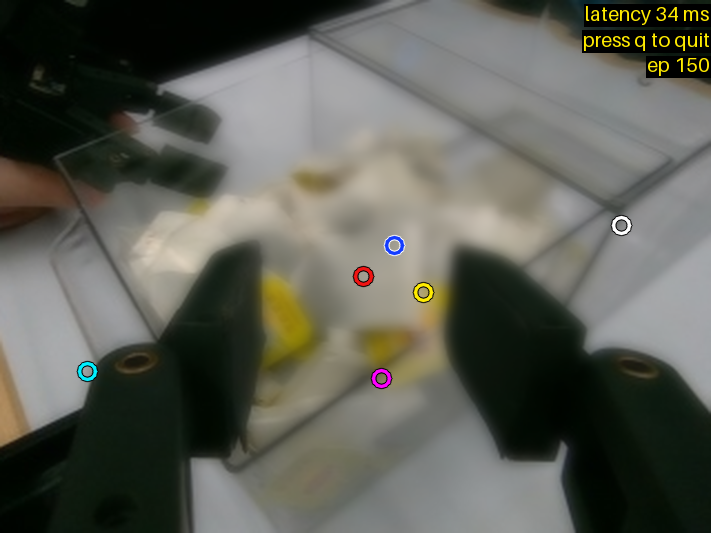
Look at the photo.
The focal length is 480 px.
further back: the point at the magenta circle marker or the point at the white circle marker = the point at the white circle marker
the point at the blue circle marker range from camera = 17.1 centimetres
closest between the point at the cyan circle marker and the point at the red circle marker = the point at the red circle marker
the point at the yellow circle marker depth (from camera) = 17.2 centimetres
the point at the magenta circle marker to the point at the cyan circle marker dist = 17.0 centimetres
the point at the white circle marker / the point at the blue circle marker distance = 6.9 centimetres
